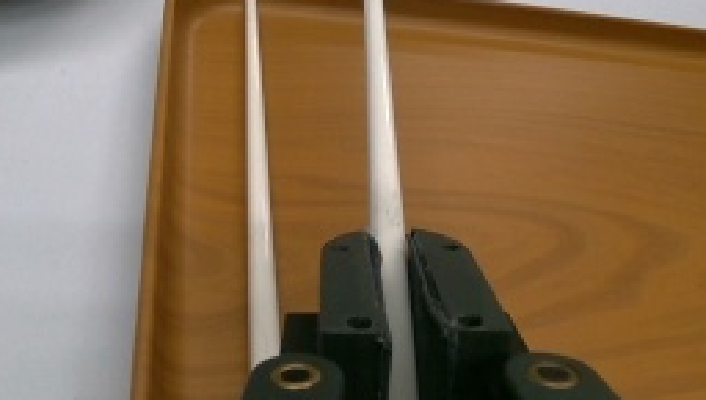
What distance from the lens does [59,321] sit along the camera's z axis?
0.411ft

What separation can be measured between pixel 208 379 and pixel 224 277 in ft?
0.090

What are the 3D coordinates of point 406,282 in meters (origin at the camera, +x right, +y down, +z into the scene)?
(0.009, 0.015, 0.105)

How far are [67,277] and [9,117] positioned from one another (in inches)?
2.43

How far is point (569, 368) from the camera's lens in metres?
0.072

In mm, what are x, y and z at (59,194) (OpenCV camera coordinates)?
(-75, -1, 151)

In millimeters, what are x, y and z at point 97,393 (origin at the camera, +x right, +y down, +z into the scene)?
(-52, 39, 116)

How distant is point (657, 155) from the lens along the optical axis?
22.4cm

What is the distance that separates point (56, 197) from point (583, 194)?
0.156 meters

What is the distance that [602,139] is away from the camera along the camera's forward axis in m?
0.224

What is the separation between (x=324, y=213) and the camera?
16.3 centimetres

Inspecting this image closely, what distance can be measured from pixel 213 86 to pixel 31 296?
0.298ft

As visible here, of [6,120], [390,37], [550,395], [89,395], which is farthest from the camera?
[390,37]

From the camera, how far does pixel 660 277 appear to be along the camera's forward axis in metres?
0.176

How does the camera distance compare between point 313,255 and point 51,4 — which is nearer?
point 313,255

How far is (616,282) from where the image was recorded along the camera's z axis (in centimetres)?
16.9

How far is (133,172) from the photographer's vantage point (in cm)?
16.2

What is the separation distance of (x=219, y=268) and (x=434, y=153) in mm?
84

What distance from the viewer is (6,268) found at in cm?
13.2

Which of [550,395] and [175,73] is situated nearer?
[550,395]

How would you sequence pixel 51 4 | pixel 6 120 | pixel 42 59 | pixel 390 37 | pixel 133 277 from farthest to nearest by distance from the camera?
pixel 390 37 → pixel 51 4 → pixel 42 59 → pixel 6 120 → pixel 133 277

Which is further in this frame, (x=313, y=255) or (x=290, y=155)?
(x=290, y=155)

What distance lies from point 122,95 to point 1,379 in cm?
9.9
